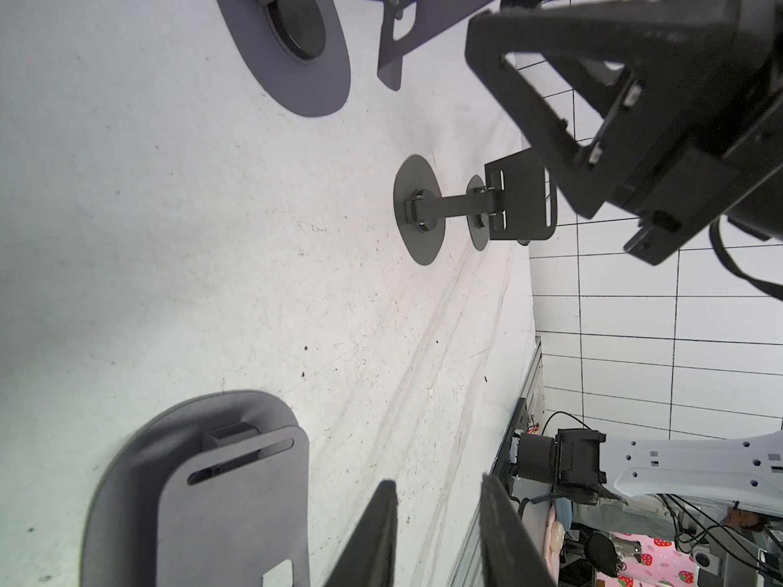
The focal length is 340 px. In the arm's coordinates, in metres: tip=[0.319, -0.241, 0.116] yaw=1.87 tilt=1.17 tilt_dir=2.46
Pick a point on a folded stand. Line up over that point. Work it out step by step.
Folded stand: pixel (220, 492)
Going straight down, the gripper lands at: (242, 445)
Gap right in the picture ~ -0.009 m
Gap up in the picture ~ -0.014 m
Picture right, in the arm's axes = (cos(yaw), sin(yaw)) = (cos(1.87), sin(1.87)) = (-0.295, 0.956)
Picture up, in the arm's axes = (-sin(yaw), cos(yaw)) = (-0.956, -0.295)
Move = gap right * picture right + gap up * picture up = -0.009 * (-0.295, 0.956) + (-0.014) * (-0.956, -0.295) = (0.016, -0.004) m
New position = tip + move = (0.319, -0.241) + (0.016, -0.004) = (0.335, -0.245) m
Distance to move = sqrt(0.016**2 + (-0.004)**2) = 0.016 m
Already lined up (within 0.02 m)? 0.016 < 0.02, so yes
